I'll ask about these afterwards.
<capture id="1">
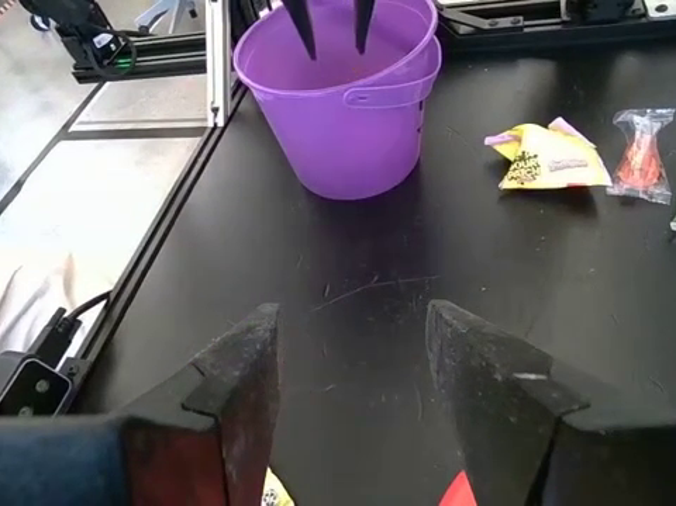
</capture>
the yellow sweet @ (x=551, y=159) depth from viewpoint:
335 mm.
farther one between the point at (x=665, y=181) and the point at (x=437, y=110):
The point at (x=437, y=110).
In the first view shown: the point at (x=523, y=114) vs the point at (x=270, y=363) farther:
The point at (x=523, y=114).
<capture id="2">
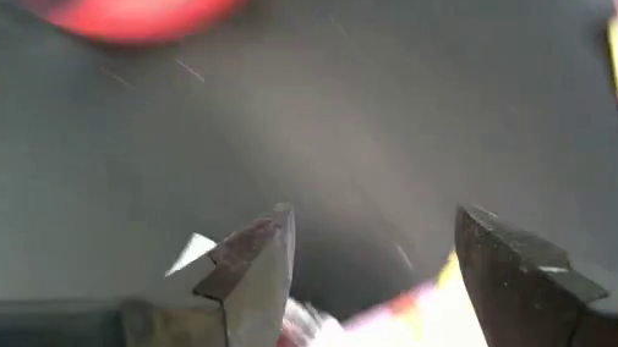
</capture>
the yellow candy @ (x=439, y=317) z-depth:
189 mm.
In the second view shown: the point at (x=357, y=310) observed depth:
192 mm.
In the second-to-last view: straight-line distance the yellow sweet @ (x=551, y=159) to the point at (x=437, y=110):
134 mm.
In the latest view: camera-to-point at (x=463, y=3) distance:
217 mm.
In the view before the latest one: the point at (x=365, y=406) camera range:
276 mm.
